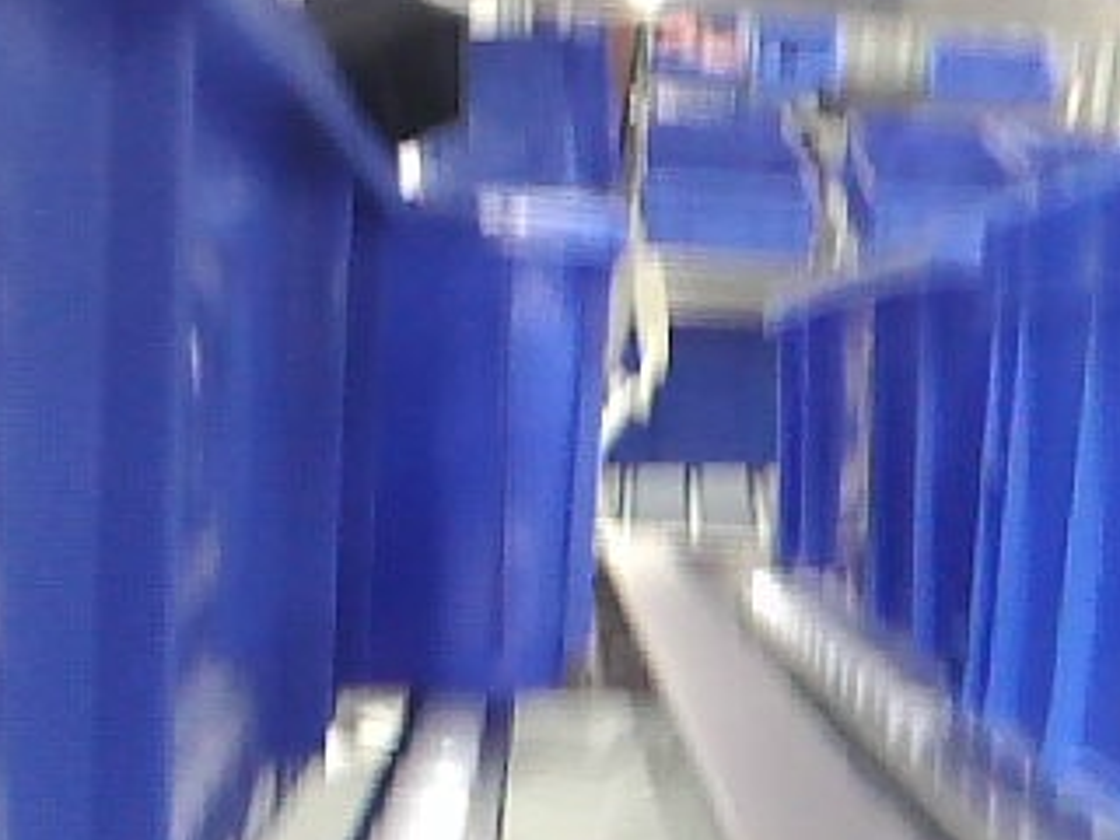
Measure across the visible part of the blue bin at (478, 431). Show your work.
Real size ≈ 17.9 cm
Endpoints: (463, 691), (492, 199)
Size in pixels = √((492 − 463)² + (691 − 199)²) = 493 px
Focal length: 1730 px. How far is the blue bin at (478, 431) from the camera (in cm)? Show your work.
Distance = focal length × real size / size in pixels = 1730 × 17.9 / 493 = 62.8 cm
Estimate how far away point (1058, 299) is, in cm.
44.8
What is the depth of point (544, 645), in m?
0.66
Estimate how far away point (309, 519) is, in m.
0.48
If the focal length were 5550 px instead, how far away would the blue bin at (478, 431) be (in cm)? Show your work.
Distance = focal length × real size / size in pixels = 5550 × 17.9 / 493 = 201.5 cm
